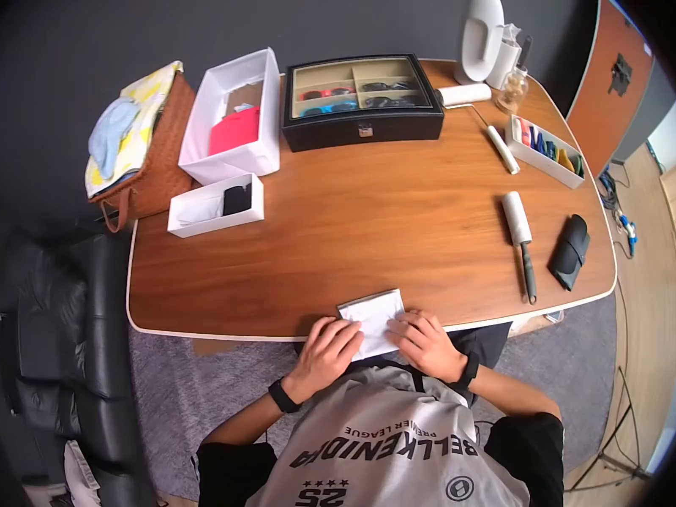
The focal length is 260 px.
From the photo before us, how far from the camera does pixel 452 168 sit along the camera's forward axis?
0.489m

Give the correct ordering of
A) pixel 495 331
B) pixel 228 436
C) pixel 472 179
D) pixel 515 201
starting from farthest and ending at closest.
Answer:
pixel 495 331
pixel 472 179
pixel 515 201
pixel 228 436

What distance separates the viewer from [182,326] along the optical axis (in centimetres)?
48.6

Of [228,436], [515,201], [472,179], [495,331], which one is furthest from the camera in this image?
[495,331]

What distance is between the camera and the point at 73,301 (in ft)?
2.703

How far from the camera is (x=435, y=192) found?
0.485 meters

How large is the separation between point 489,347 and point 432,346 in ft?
0.996

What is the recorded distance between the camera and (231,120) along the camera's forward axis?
1.807ft

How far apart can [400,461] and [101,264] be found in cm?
157.2

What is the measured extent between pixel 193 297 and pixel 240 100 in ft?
1.843

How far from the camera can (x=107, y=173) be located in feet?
1.190

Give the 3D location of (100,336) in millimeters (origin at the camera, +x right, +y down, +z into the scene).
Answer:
(-1281, 445, 908)

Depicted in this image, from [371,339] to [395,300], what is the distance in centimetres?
7.8

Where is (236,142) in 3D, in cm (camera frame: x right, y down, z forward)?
(-23.2, -26.4, 53.5)

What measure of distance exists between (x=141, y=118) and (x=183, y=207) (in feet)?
0.804

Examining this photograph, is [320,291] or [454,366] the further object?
[320,291]

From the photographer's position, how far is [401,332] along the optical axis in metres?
0.400

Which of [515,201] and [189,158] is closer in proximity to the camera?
[515,201]

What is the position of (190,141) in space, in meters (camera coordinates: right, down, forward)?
(-0.338, -0.268, 0.497)

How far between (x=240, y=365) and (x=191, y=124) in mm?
1052

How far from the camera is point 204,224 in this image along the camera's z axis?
50.1 centimetres

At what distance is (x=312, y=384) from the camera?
0.379 metres

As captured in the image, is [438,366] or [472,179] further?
[472,179]
